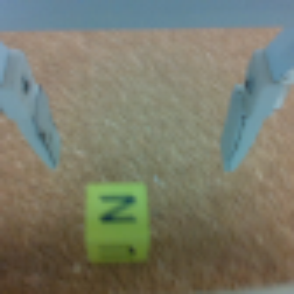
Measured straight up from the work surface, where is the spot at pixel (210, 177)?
Its height is 0.0 cm.
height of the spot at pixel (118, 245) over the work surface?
Its height is 2.4 cm.
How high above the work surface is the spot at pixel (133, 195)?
It's 3.4 cm up.
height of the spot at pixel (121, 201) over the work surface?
Its height is 3.4 cm.
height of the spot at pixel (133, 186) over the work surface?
It's 3.4 cm up.
